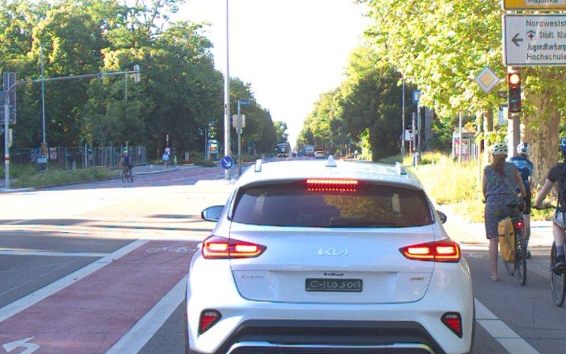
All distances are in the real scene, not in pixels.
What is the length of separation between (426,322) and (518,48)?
16782mm

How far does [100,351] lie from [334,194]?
9.88ft

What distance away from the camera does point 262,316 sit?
20.1 ft

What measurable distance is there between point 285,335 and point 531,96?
18.4 meters

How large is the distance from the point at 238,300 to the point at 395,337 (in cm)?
93

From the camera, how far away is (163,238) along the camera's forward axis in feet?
64.2

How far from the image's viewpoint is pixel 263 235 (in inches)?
244

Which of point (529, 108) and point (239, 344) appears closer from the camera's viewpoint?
point (239, 344)

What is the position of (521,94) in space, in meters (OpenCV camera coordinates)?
(5.87, -1.94, 25.79)

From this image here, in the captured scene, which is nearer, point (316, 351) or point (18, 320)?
point (316, 351)

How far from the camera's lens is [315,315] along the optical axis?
236 inches

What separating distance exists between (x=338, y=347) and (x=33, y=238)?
46.6 feet

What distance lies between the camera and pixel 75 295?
1169 cm

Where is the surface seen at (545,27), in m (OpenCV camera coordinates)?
(5.54, -3.01, 22.02)

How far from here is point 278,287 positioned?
6.13 m

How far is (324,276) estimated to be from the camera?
609cm

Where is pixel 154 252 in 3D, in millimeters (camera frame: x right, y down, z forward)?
(-2016, 1129, 16912)

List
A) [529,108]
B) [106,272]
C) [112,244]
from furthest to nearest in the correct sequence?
[529,108] > [112,244] > [106,272]

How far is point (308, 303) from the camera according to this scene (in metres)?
6.09

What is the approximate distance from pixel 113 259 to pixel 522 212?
6.02 meters

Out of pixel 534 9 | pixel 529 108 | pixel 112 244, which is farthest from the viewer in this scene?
pixel 529 108

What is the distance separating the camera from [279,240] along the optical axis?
618 centimetres

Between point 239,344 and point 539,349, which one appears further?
point 539,349
